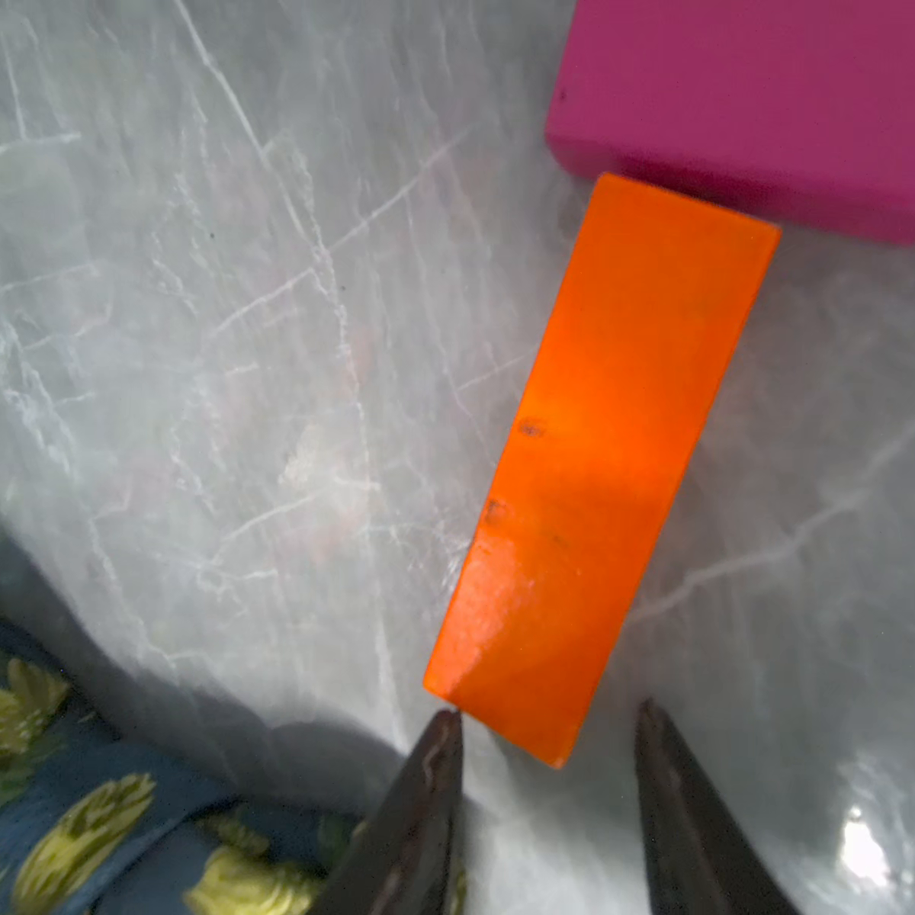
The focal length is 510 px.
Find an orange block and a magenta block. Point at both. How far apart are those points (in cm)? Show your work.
Orange block: pixel (672, 258), depth ~ 7.7 cm
Magenta block: pixel (809, 112), depth ~ 7.0 cm
Offset across the image ~ 2.4 cm
Depth offset = 7.7 - 7.0 = 0.7 cm
Distance = sqrt(offset across the image**2 + depth offset**2) = sqrt(2.4**2 + 0.7**2) = 2.5 cm
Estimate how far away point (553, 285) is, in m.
0.096
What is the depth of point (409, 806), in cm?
7.7
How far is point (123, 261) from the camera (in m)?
0.124
